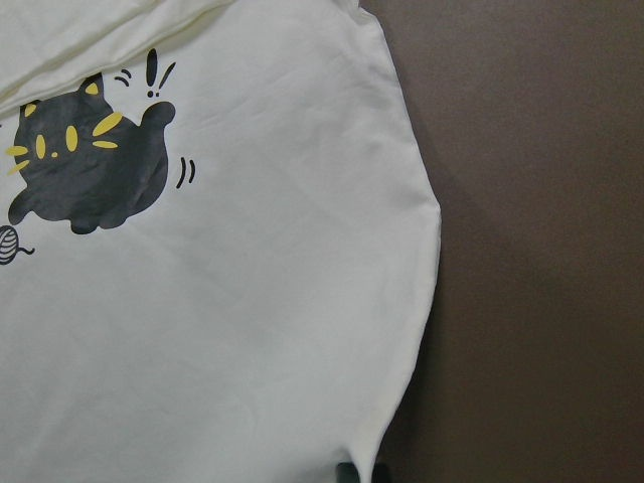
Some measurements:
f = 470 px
How far apart, point to point, are the spot at (281, 146) and the spot at (499, 124)?
Options: 2.5 inches | 5.3 inches
5.3 inches
Which is the more distant of the spot at (333, 83) and the spot at (607, 438)?
Options: the spot at (607, 438) | the spot at (333, 83)
the spot at (333, 83)
Range to the spot at (483, 252)?
Options: 44.7 inches | 91.7 inches | 10.6 inches | 21.8 inches
10.6 inches
Please report the distance between the lens and the spot at (17, 183).
Options: 22.3 inches | 5.7 inches | 9.0 inches | 14.2 inches
14.2 inches
How far does the spot at (446, 102) sit from the spot at (17, 183)?
Options: 27.1 inches | 2.8 inches | 12.8 inches | 6.0 inches
12.8 inches
